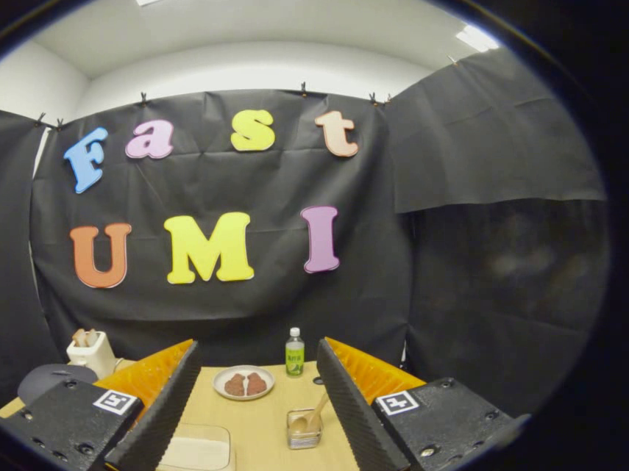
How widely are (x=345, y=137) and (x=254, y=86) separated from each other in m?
0.606

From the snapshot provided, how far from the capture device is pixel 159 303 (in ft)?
2.448

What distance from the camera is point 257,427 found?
40.3 cm

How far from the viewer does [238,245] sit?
912 mm

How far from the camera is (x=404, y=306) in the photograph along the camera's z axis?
3.492 feet

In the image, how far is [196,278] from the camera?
836 millimetres

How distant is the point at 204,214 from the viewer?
87.3cm

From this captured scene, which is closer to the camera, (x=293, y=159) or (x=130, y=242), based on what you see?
(x=130, y=242)

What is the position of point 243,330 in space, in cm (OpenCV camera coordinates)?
(-27.8, 44.4, 86.5)

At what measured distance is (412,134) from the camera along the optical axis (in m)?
0.896

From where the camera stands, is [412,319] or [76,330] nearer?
[76,330]

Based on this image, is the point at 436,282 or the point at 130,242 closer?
the point at 130,242

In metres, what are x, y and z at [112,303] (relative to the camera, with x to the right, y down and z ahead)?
(-0.779, 0.304, 0.639)

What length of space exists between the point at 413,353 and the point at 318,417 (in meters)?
0.785

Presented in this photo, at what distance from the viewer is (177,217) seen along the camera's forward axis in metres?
0.829

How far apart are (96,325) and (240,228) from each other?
79.8 centimetres

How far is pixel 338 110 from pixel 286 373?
4.703 ft

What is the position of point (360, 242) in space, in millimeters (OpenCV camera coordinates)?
(214, 32, 1069)

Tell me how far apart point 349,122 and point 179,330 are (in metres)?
1.420

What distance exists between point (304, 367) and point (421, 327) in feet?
1.951

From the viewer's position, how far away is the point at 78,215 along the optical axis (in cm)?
58.5
